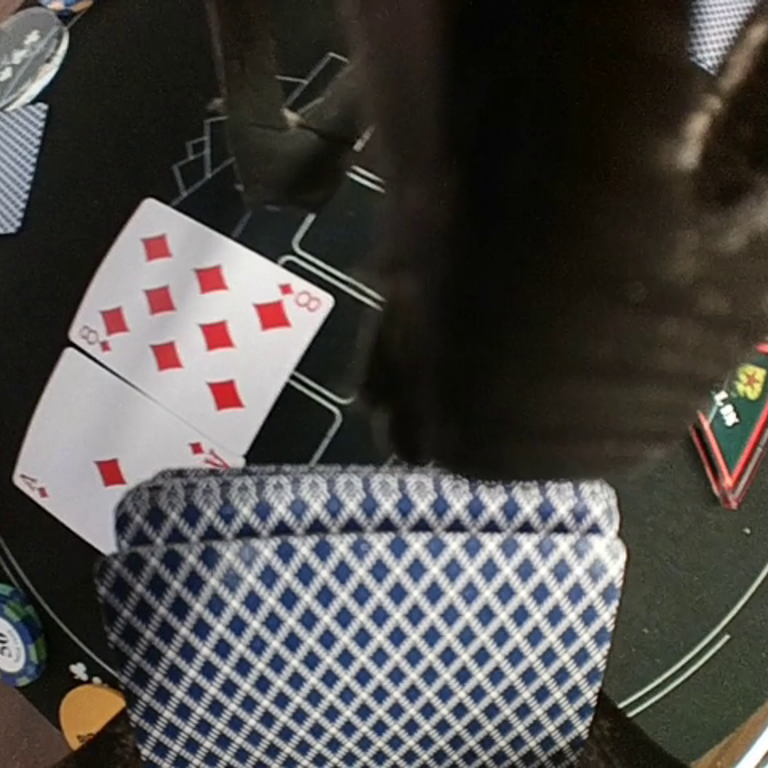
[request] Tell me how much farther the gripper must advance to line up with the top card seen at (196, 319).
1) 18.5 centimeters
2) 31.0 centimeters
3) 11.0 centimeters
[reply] 3) 11.0 centimeters
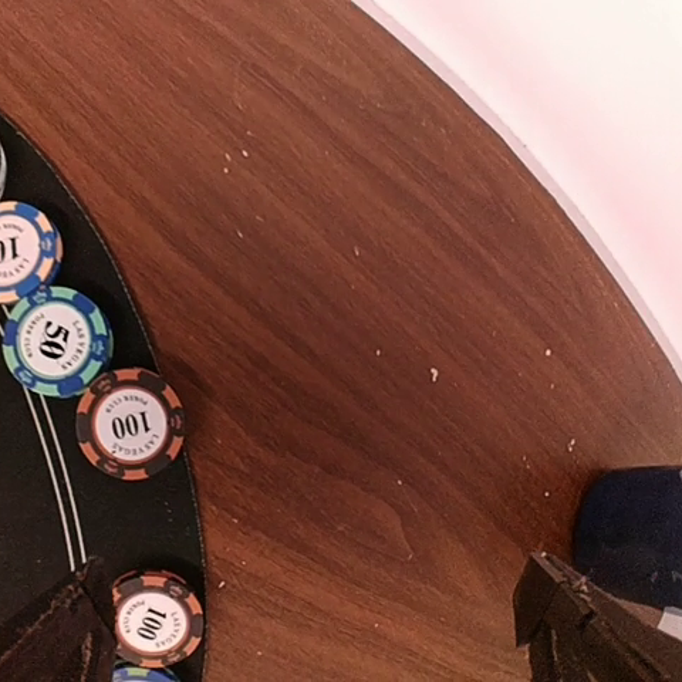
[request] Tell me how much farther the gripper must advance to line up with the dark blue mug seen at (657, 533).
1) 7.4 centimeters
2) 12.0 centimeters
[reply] 1) 7.4 centimeters
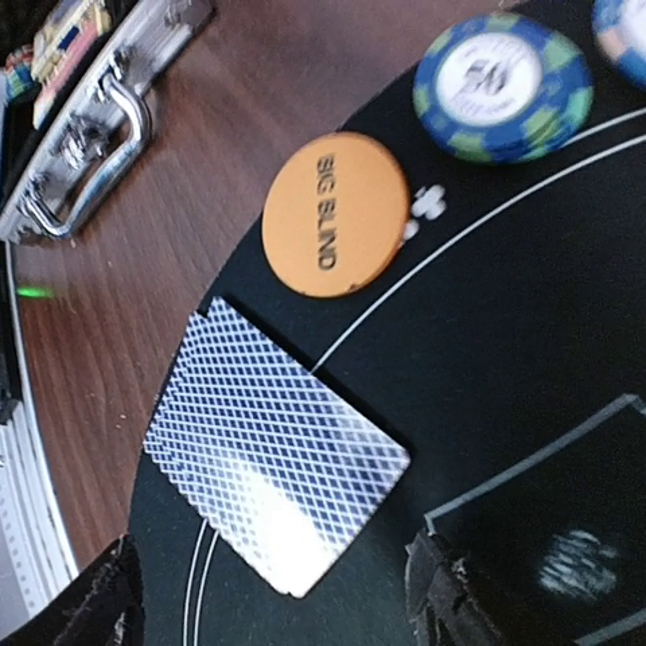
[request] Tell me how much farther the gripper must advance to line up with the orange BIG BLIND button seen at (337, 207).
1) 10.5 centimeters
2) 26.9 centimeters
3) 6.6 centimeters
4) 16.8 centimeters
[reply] 3) 6.6 centimeters
